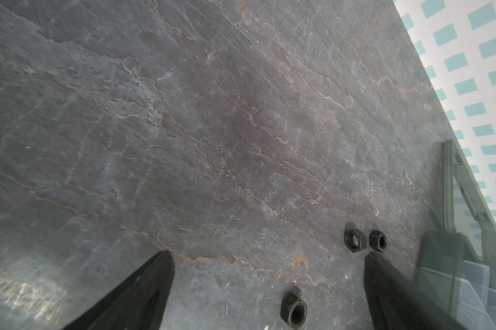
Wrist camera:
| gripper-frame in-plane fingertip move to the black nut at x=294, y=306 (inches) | 1.0 right and 3.8 down |
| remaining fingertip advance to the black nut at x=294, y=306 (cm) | 3.1 |
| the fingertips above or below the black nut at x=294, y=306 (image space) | above |
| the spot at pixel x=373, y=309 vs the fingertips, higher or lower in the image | lower |
